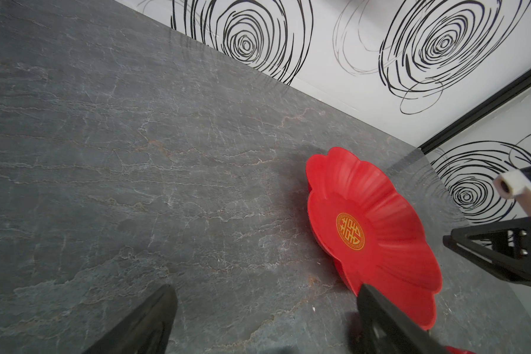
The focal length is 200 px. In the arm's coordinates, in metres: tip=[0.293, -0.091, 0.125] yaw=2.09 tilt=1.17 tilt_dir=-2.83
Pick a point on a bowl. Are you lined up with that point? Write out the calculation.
Bowl: at (385, 199)
Spot straight below the gripper: (205, 318)
Error right in the image: about 0.293 m
Error up in the image: about 0.180 m
Image right, in the arm's axes = (cos(yaw), sin(yaw)) = (cos(2.09), sin(2.09)) = (-0.496, 0.868)
Image up, in the arm's axes = (-sin(yaw), cos(yaw)) = (-0.868, -0.496)
Move = error right * image right + error up * image up = 0.293 * (-0.496, 0.868) + 0.180 * (-0.868, -0.496) = (-0.302, 0.165) m
Target = tip + move = (0.293, -0.091) + (-0.302, 0.165) = (-0.009, 0.074) m
Length of the move = sqrt((-0.302)^2 + 0.165^2) = 0.344 m
Lined up (within 0.02 m)? 0.344 >= 0.02, so no
